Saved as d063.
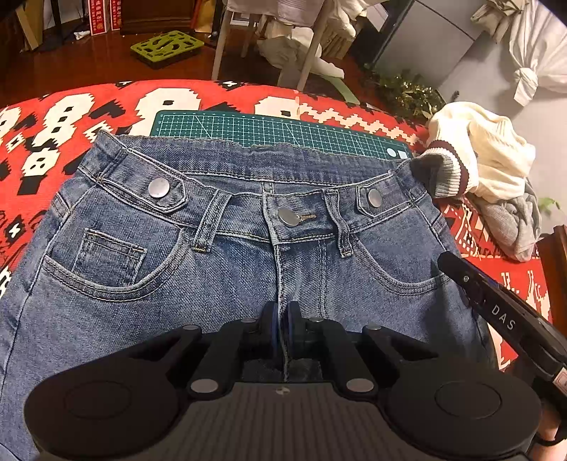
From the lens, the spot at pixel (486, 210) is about 0.279 m away.
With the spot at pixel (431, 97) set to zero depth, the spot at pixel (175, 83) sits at -0.967 m.
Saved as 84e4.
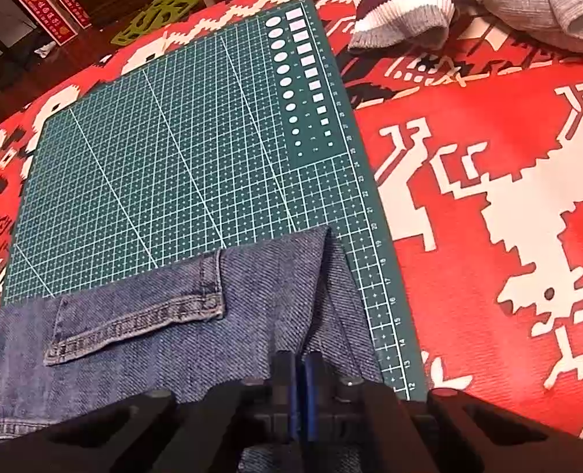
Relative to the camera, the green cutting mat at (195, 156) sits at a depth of 0.283 m.
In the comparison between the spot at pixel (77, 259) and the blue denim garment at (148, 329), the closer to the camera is the blue denim garment at (148, 329).
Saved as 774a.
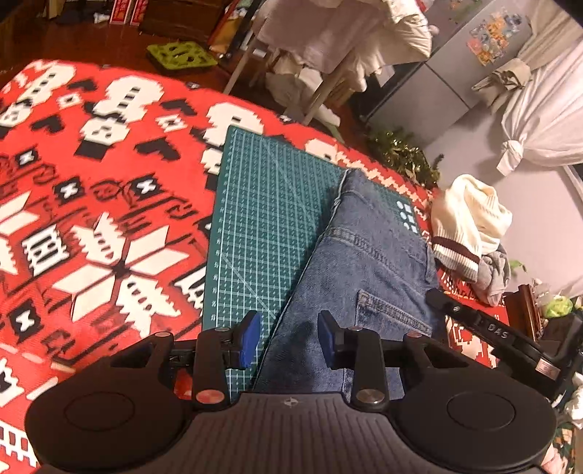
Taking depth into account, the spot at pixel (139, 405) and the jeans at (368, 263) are 0.212 m apart.
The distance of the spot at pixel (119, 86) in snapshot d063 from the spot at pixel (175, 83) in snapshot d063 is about 0.071 m.
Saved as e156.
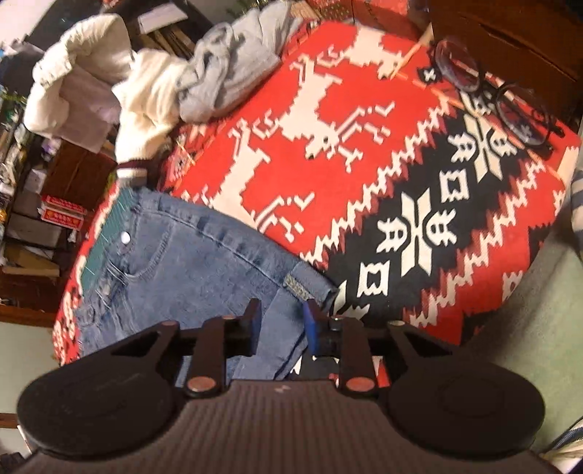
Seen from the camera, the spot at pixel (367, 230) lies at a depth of 0.200 m.
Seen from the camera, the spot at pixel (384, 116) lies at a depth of 0.210 m.
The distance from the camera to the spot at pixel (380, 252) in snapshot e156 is 0.190 m.
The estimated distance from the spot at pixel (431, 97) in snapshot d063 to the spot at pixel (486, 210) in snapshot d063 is 1.400 m.
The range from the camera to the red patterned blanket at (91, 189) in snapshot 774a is 0.168 m.
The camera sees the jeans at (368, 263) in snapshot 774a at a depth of 0.233 m.
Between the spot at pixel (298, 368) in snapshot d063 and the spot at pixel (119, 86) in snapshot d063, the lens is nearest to the spot at pixel (298, 368) in snapshot d063.
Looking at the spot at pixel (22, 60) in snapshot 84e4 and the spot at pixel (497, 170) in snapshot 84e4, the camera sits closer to the spot at pixel (497, 170) in snapshot 84e4.
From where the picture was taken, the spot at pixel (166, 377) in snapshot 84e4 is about 0.181 m away.
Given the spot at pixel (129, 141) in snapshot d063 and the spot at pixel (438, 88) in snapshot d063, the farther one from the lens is the spot at pixel (438, 88) in snapshot d063.
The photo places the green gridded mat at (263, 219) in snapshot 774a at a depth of 0.239 m.
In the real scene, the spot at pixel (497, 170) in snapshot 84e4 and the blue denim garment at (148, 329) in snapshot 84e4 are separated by 0.193 m, point to point.
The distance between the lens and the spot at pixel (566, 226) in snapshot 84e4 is 0.178 m.
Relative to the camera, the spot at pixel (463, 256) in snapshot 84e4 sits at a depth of 0.192 m.
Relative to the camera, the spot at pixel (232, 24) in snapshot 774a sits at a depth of 1.066 m.
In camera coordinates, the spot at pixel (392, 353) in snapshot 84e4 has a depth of 0.181 m.
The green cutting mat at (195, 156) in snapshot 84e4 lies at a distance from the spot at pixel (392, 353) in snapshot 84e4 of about 0.184 m.
